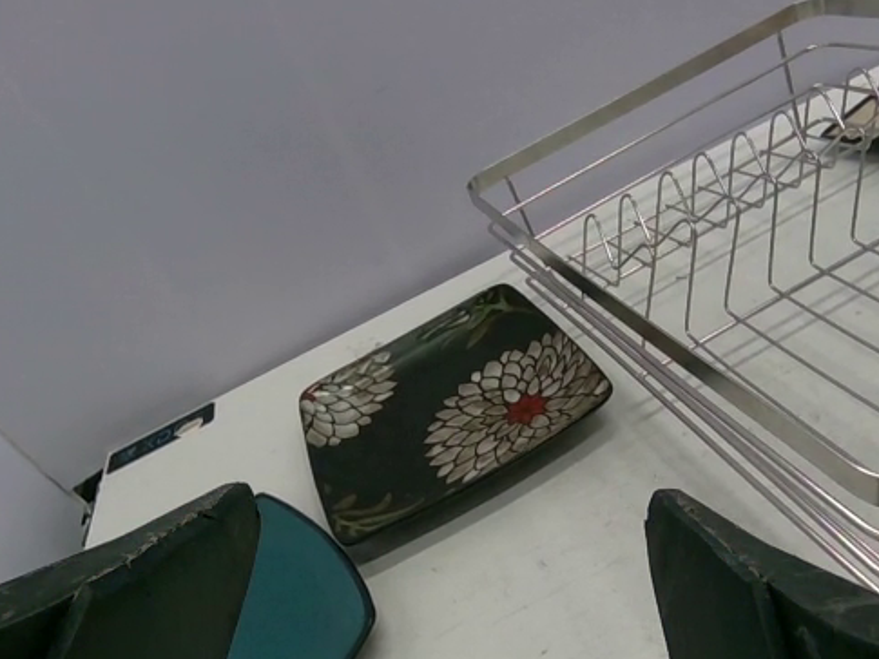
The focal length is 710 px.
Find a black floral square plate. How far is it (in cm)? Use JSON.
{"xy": [453, 402], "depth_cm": 50.4}
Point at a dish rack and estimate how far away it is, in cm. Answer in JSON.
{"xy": [836, 294], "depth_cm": 44.9}
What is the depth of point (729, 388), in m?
0.29
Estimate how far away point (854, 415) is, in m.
0.38
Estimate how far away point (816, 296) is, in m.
0.46
